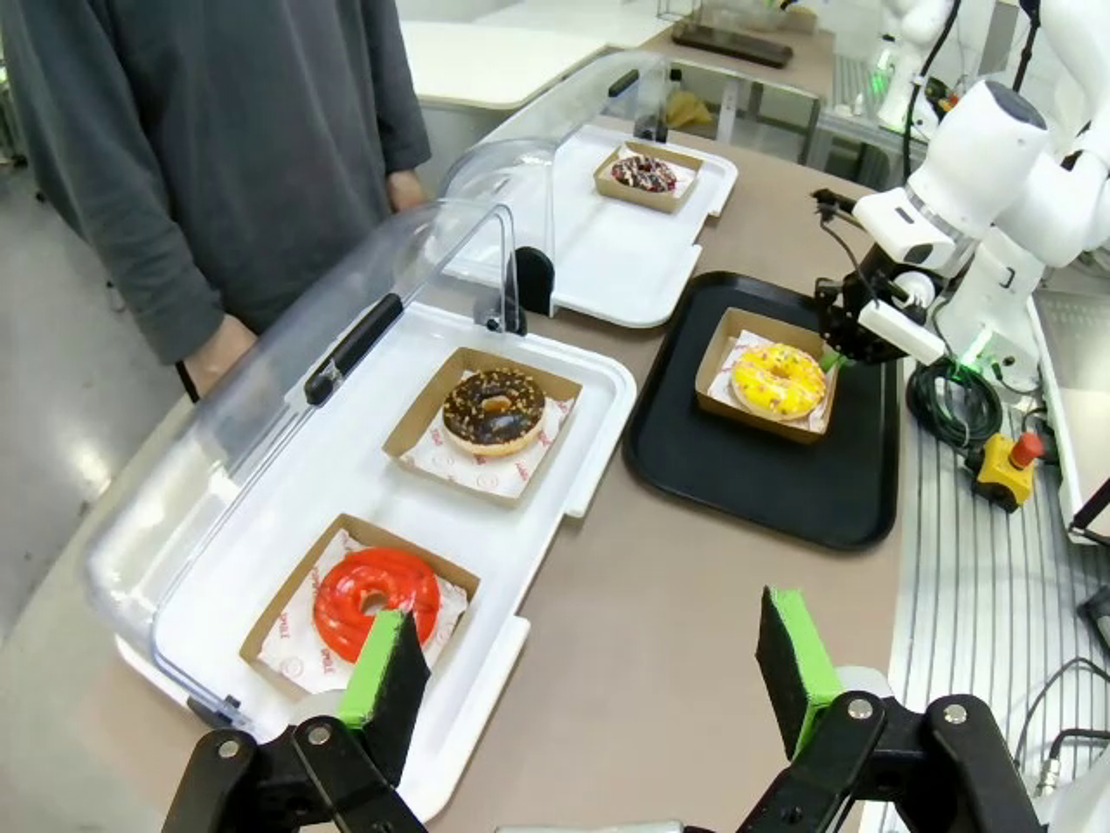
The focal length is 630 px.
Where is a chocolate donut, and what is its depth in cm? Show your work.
Position in the image: (495, 408)
Opposite edges: (444, 402), (541, 420)
Size in pixels = sqrt((541 - 444)^2 + (420 - 402)^2) = 99 px
Real size: about 9.0 cm
Depth = focal length * real size / size in pixels = 630 * 9.0 / 99 = 57.3 cm
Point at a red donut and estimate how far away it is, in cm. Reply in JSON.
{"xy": [378, 571], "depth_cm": 44.1}
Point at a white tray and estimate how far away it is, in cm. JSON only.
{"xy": [333, 469], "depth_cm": 53.7}
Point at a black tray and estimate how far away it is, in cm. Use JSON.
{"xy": [826, 493], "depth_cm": 54.6}
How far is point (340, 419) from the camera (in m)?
0.573
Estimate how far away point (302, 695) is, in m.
0.395
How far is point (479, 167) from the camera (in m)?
0.557
